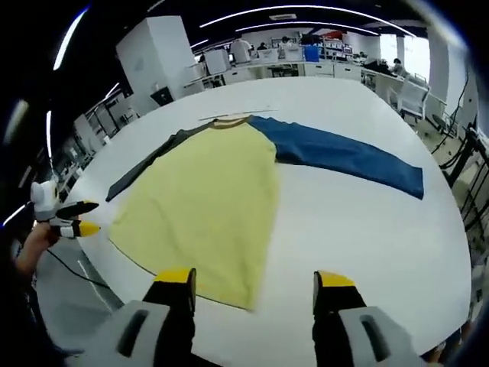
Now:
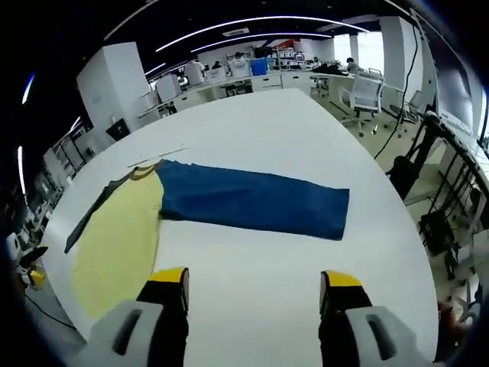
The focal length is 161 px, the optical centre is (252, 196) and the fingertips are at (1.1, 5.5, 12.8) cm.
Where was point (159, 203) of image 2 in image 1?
[272, 147]
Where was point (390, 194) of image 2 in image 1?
[443, 184]
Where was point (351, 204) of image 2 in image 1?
[424, 179]
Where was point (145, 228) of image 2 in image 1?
[264, 168]
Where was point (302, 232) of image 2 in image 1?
[399, 189]
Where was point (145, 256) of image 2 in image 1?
[265, 195]
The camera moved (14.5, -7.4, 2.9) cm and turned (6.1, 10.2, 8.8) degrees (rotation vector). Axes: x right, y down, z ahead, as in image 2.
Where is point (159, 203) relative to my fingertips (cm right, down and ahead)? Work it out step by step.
Match in image 1: (272, 147)
Lens distortion: too large to triangulate
Estimated depth ≈ 28.5 cm
Right of the camera ≈ -18.7 cm
Down from the camera ≈ 1.5 cm
From the fingertips = (right, down, depth) - fingertips = (-18.7, 1.5, 28.5) - (1.1, 5.5, 12.8) = (-19.8, -4.0, 15.7) cm
If I closed now, would that point be between the fingertips? no
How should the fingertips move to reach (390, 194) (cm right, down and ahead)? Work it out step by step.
Match in image 1: (443, 184)
Lens distortion: too large to triangulate
Estimated depth ≈ 20.7 cm
Right of the camera ≈ 24.6 cm
Down from the camera ≈ -0.3 cm
From the fingertips = (right, down, depth) - fingertips = (24.6, -0.3, 20.7) - (1.1, 5.5, 12.8) = (23.5, -5.8, 7.9) cm
If I closed now, would that point be between the fingertips? no
